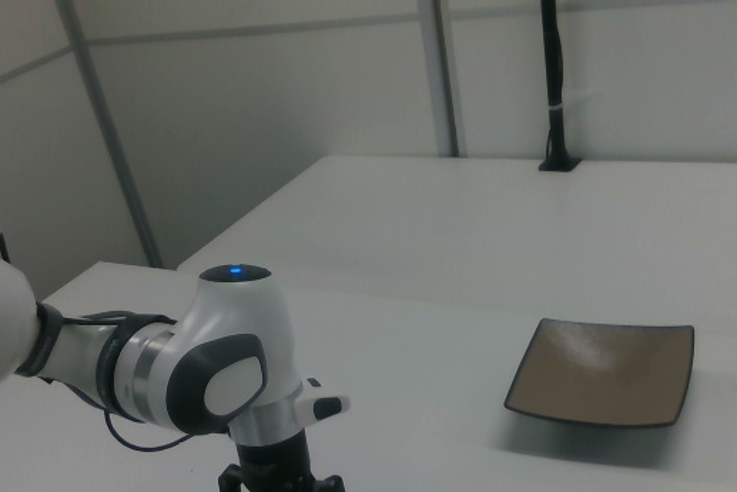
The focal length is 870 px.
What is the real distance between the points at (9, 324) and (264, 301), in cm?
26.8
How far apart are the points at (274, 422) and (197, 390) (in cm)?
12.7
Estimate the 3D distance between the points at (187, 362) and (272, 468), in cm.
18.6
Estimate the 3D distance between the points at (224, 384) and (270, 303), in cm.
9.7
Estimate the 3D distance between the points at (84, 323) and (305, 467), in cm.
27.3
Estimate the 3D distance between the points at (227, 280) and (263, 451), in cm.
19.0
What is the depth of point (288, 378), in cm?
86.9
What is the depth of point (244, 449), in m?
0.90
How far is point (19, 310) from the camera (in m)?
0.61
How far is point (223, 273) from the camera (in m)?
0.82
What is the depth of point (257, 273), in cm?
82.3
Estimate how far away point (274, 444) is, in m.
0.90
